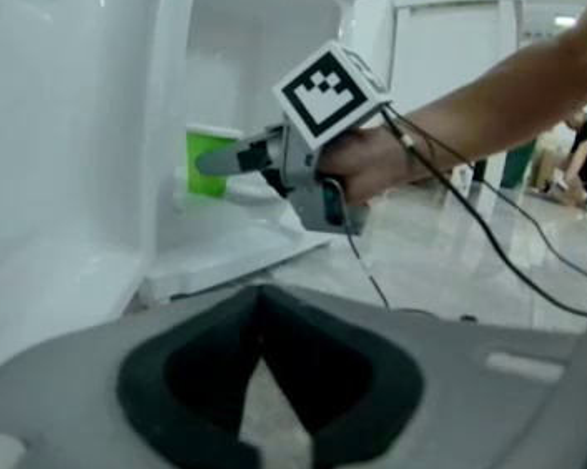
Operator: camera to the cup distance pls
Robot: approximately 26.8 cm
